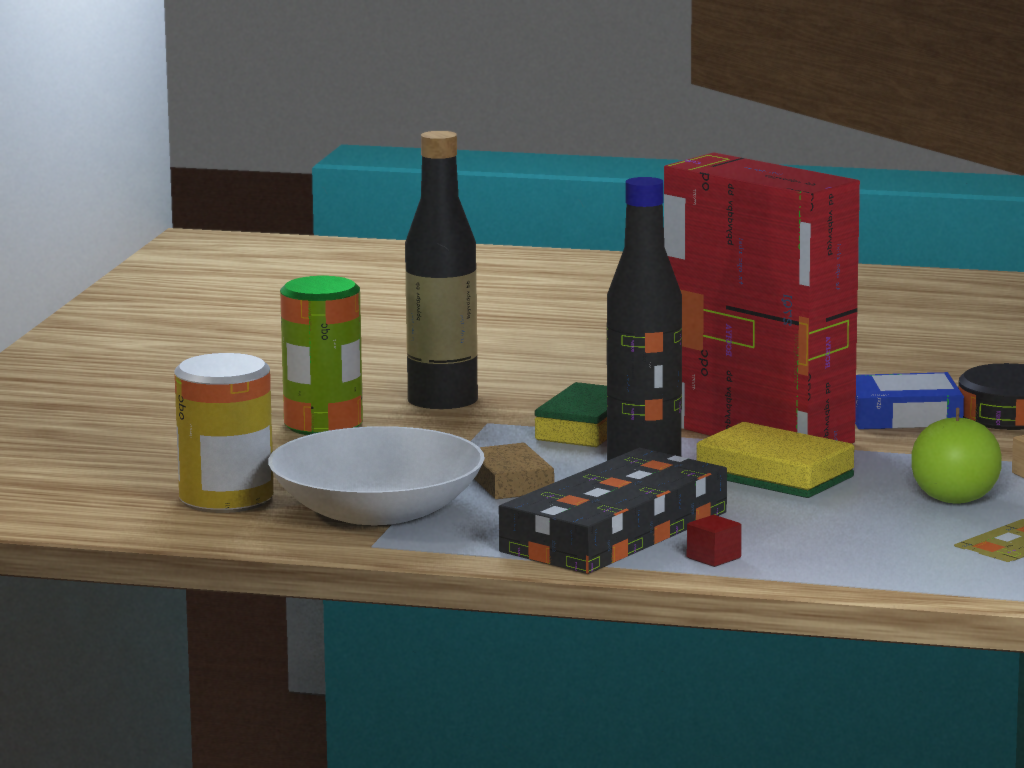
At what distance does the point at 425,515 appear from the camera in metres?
2.77

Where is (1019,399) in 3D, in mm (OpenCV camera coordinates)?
(418, 13, 2974)

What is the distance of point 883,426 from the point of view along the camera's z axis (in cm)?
299.1

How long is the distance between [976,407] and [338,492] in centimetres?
58.8

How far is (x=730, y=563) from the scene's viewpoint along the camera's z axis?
2673 millimetres

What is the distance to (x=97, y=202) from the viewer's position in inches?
136.21

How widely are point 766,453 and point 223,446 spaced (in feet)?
1.40

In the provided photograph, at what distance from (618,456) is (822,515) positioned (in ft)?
0.54

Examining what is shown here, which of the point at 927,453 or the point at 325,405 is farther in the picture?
the point at 325,405

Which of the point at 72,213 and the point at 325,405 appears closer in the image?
the point at 325,405

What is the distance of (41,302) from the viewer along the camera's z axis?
10.922 ft

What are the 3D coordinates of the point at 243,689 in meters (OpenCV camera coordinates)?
(-0.356, 0.405, 4.781)

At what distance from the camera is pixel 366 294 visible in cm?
341.5

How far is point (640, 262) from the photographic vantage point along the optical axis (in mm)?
2849

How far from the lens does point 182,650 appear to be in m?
3.79

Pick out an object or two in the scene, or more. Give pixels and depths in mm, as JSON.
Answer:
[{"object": "sponge", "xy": [778, 459], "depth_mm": 2826}, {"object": "bowl", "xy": [376, 472], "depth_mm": 2852}]

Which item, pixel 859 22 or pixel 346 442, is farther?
pixel 859 22

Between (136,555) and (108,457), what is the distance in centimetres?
23.5
